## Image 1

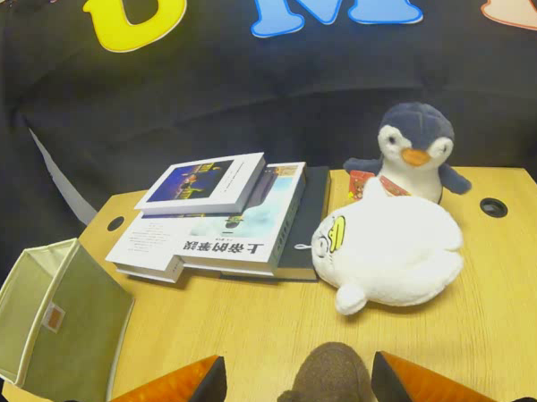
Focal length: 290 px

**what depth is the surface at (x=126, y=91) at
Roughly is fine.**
I'd say 0.69 m.

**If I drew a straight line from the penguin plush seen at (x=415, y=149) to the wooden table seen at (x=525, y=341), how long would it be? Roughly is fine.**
About 0.32 m.

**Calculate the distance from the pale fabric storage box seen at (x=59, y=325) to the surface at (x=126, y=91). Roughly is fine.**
My estimate is 0.67 m.

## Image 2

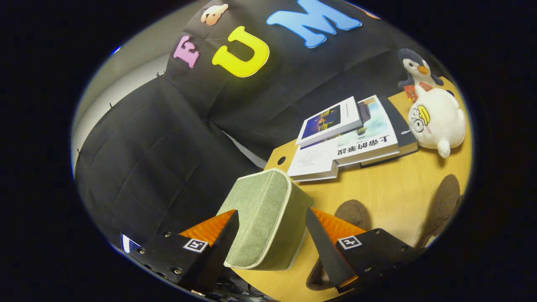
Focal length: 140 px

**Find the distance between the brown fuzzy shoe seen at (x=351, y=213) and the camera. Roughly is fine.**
It's 0.18 m away.

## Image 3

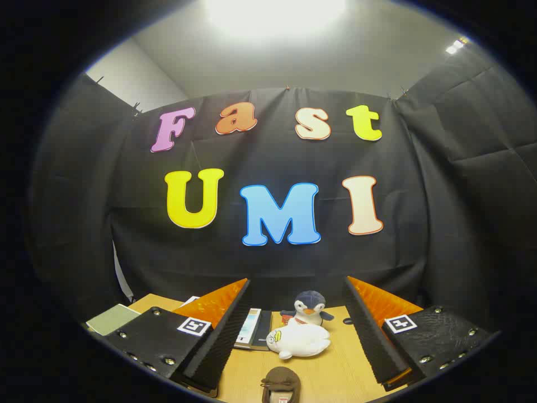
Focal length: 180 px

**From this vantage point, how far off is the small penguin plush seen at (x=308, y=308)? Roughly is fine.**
Somewhere near 0.45 m.

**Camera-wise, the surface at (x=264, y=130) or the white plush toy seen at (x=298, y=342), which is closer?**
The white plush toy seen at (x=298, y=342), it seems.

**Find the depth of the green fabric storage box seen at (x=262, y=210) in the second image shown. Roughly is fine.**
I'd say 0.25 m.

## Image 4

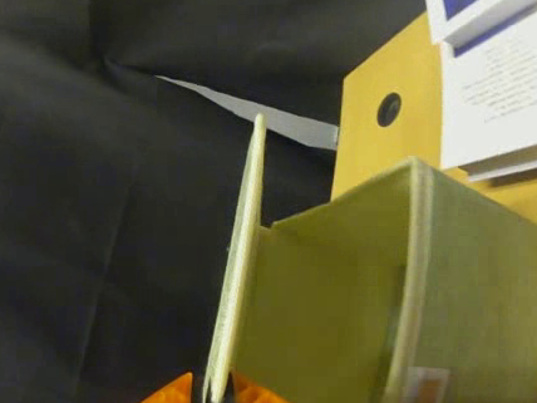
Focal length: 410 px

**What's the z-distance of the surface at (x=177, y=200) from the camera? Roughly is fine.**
It's 0.93 m away.

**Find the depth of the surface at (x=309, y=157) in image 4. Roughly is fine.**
The depth is 1.06 m.

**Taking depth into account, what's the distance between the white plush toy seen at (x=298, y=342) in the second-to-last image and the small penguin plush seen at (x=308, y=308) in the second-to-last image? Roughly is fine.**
I get 0.13 m.

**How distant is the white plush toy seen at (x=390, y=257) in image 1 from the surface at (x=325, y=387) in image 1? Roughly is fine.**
Approximately 0.17 m.

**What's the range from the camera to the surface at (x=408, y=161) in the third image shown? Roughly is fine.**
0.70 m from the camera.

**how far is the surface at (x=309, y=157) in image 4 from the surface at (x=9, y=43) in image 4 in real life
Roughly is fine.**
I get 0.87 m.

